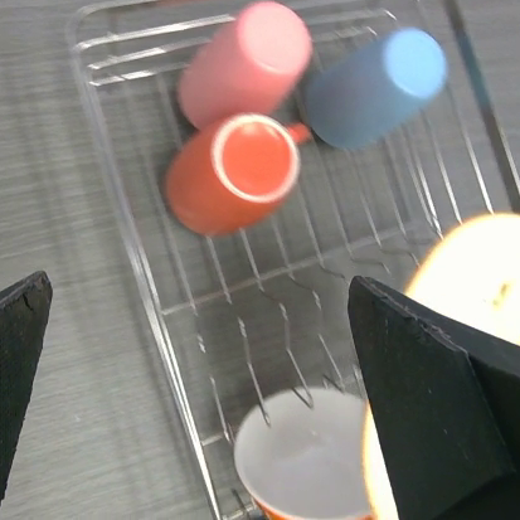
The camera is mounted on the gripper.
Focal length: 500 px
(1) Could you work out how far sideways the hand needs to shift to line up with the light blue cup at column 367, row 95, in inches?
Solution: Right: 4.6 inches
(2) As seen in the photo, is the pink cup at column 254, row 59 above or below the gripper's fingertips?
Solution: Above
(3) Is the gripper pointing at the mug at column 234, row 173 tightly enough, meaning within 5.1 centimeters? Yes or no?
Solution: No
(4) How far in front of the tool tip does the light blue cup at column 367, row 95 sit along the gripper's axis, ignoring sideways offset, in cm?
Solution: 22.4 centimeters
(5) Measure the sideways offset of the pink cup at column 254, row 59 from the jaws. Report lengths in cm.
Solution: Right: 3.1 centimeters
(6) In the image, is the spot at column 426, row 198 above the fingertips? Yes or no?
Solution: Yes
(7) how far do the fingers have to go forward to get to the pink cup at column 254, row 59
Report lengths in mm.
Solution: 201 millimeters
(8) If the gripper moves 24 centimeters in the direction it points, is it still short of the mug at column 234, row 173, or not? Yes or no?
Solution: No
